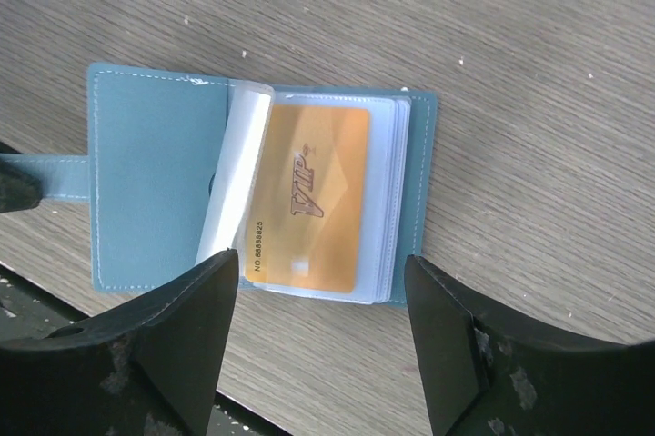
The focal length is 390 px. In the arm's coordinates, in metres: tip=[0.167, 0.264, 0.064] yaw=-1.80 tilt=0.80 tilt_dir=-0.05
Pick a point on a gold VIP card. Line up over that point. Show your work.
Gold VIP card: at (302, 227)
Spot straight below the gripper: (331, 248)
Gap right in the picture ~ -0.014 m
Gap up in the picture ~ 0.010 m
Picture right, in the arm's axes = (cos(yaw), sin(yaw)) = (cos(-1.80), sin(-1.80)) = (-0.227, -0.974)
Picture up, in the arm's axes = (-sin(yaw), cos(yaw)) = (0.974, -0.227)
Move = gap right * picture right + gap up * picture up = -0.014 * (-0.227, -0.974) + 0.010 * (0.974, -0.227) = (0.013, 0.011) m
New position = tip + move = (0.167, 0.264) + (0.013, 0.011) = (0.180, 0.275) m
Distance to move = sqrt(0.013**2 + 0.011**2) = 0.017 m
Lined up already (within 0.02 m)? 0.017 < 0.02, so yes
